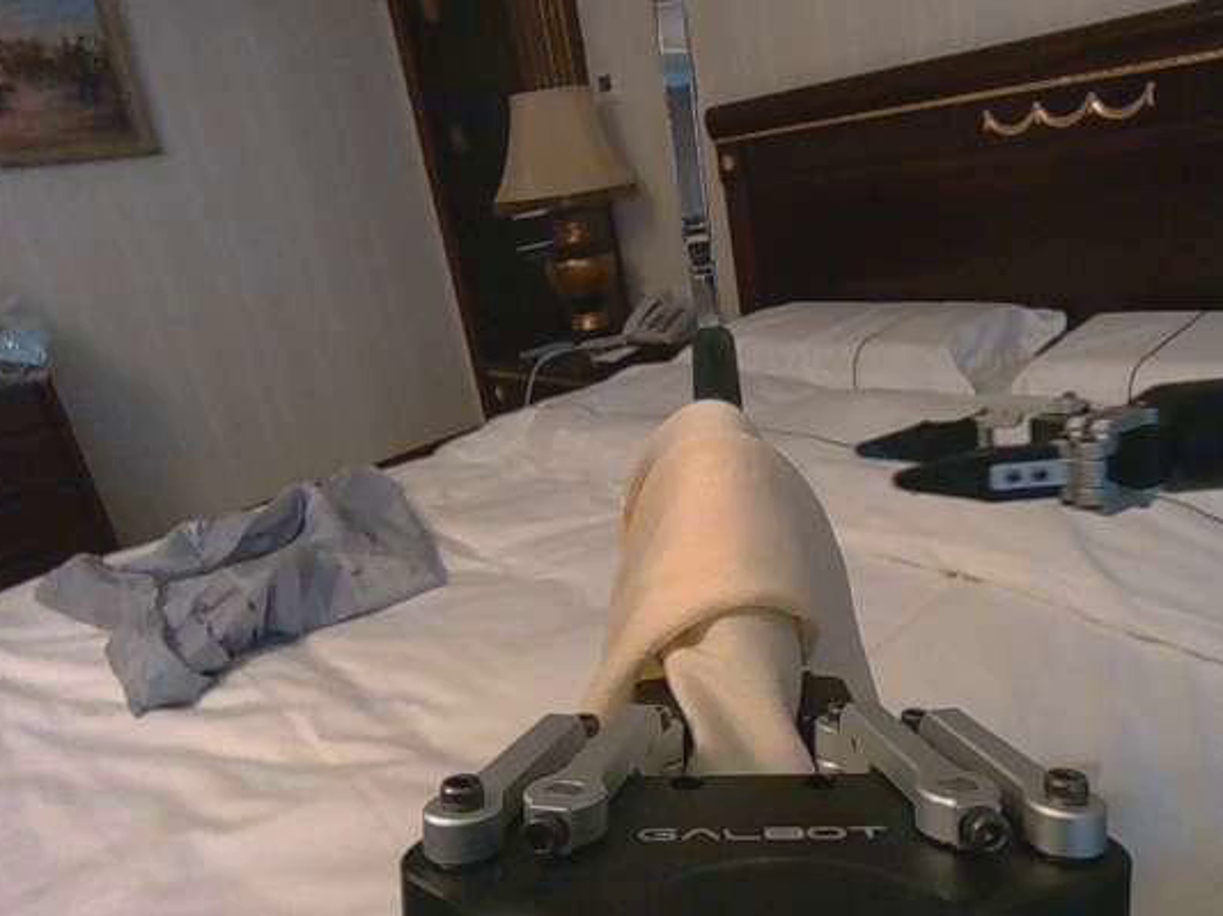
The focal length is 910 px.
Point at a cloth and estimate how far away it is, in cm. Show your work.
Pixel: (338, 547)
Edges: (110, 637), (427, 534)
Size in pixels = √((427 − 110)² + (637 − 534)²) = 333 px
True size ≈ 42.0 cm
Depth = focal length × true size ÷ size in pixels = 910 × 42.0 ÷ 333 = 114.8 cm
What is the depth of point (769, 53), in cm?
228.4
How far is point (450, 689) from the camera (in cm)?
92.3
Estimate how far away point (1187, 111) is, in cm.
160.8
